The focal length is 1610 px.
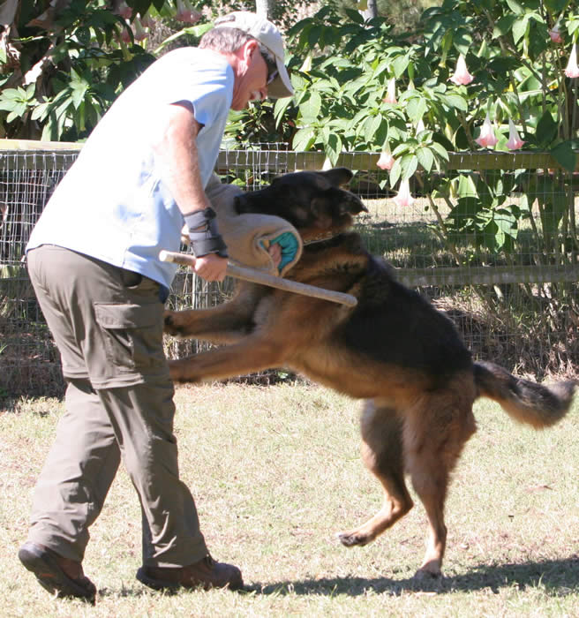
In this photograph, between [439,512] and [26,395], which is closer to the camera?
[439,512]

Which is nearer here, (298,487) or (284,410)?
(298,487)

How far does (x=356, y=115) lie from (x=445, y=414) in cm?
555

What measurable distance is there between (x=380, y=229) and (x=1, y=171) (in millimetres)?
3724

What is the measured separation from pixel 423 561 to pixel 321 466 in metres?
2.96

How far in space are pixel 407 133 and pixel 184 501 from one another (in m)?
7.01

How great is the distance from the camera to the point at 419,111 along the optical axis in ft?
41.0

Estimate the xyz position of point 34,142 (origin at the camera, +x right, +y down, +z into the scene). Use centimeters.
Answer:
(-211, -138, 1332)

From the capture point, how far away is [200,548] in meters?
6.43

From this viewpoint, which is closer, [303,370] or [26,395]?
[303,370]

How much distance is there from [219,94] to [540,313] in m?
9.67

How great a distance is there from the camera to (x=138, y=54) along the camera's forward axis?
575 inches

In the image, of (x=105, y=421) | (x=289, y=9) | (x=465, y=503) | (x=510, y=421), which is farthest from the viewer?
(x=289, y=9)

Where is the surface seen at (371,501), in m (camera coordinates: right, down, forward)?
(0.49, 1.15, 9.62)

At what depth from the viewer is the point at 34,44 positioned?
15.1 metres

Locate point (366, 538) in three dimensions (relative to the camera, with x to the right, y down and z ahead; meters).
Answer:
(0.40, 1.19, 8.35)

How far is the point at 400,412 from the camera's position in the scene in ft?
27.5

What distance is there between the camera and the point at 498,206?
567 inches

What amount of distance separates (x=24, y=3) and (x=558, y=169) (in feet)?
16.7

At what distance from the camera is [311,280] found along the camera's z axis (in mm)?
8492

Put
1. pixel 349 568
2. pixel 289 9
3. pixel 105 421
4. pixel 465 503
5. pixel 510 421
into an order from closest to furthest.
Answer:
pixel 105 421
pixel 349 568
pixel 465 503
pixel 510 421
pixel 289 9

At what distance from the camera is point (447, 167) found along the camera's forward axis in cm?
1409

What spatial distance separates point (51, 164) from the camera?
1323 cm
